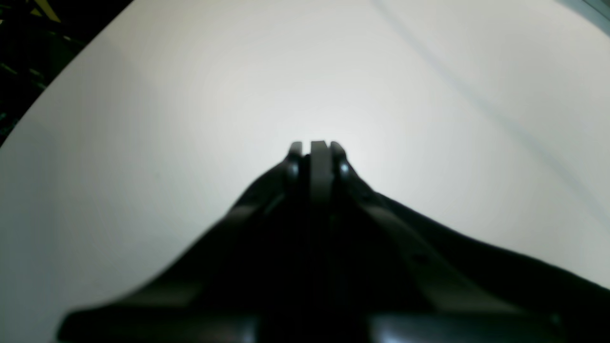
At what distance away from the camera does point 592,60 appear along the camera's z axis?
10.89 inches

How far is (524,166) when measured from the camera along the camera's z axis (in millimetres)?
236

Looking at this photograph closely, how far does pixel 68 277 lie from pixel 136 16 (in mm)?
282

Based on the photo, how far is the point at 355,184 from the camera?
99 millimetres

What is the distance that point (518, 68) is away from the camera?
0.896 ft

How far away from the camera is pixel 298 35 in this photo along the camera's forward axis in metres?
0.293

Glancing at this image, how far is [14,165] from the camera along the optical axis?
0.707ft

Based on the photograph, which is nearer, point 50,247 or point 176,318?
point 176,318

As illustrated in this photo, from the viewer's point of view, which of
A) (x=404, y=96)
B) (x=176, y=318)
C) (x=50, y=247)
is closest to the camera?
(x=176, y=318)

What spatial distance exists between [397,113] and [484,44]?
0.141m

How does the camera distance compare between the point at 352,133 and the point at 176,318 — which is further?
the point at 352,133

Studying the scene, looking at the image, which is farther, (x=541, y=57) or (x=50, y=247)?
(x=541, y=57)

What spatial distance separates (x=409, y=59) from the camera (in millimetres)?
280

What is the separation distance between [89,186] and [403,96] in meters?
0.296

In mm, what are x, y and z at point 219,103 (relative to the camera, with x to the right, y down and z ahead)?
(-88, -69, 252)

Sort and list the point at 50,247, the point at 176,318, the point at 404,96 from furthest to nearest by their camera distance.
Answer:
the point at 404,96 > the point at 50,247 > the point at 176,318

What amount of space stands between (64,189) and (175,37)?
187mm

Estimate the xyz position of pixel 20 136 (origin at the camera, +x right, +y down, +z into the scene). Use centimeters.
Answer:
(-25.9, -3.4, 22.7)

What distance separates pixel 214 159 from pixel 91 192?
0.331ft

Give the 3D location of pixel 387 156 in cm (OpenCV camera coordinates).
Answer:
(7.1, -1.6, 23.7)

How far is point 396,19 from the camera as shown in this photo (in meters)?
0.301

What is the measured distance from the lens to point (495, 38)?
0.289 meters

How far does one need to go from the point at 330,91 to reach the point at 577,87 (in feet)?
0.844
